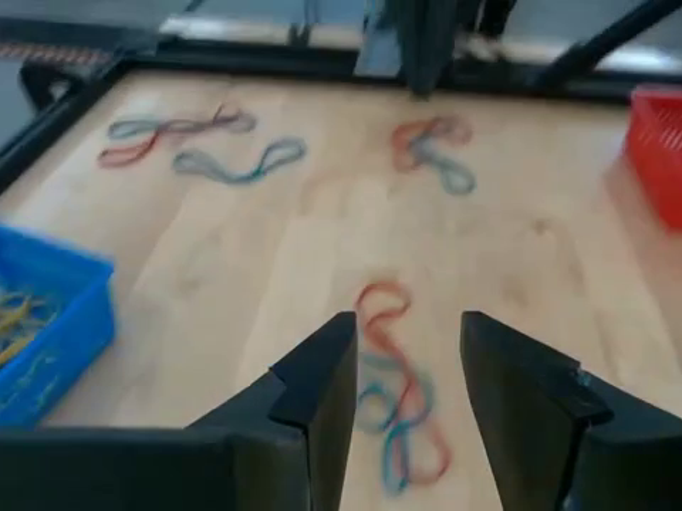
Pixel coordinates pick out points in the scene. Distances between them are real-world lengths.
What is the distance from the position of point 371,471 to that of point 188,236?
230 millimetres

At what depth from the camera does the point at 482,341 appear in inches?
3.45

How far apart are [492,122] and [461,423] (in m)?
0.346

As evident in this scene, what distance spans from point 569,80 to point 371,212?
299mm

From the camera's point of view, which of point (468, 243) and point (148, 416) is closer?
point (148, 416)

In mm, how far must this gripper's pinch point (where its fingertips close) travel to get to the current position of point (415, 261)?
244

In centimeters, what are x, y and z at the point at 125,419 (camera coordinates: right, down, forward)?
(-12.2, 9.4, 26.7)

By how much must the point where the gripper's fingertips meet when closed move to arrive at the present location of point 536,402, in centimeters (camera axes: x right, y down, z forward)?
(1.3, 0.2, -4.1)

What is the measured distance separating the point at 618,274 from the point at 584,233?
47mm

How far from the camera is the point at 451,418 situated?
0.263 m

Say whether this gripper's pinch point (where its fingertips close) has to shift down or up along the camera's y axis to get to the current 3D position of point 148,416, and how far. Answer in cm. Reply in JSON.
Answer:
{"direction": "down", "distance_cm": 7.2}

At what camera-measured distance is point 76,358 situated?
10.73 inches

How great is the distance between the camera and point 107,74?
53.5cm

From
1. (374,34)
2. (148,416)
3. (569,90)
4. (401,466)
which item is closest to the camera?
(401,466)

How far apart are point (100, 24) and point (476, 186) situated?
10.701 ft

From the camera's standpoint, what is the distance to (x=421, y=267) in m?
0.345

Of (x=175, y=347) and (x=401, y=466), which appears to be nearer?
(x=401, y=466)

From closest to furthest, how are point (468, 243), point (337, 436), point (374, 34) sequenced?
1. point (337, 436)
2. point (468, 243)
3. point (374, 34)

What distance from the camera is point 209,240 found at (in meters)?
0.369

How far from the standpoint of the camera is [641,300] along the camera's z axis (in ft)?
1.048

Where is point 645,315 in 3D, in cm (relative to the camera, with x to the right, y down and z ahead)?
(21.5, 4.2, 30.9)

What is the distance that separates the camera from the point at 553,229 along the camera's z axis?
0.372 metres

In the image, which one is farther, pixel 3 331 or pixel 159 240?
pixel 159 240

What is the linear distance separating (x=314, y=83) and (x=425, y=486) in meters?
0.460

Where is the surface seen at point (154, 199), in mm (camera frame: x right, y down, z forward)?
(-160, -48, 405)

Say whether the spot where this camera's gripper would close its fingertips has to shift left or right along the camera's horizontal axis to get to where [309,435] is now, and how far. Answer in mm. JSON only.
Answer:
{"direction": "left", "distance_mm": 21}

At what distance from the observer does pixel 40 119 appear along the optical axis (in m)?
0.462
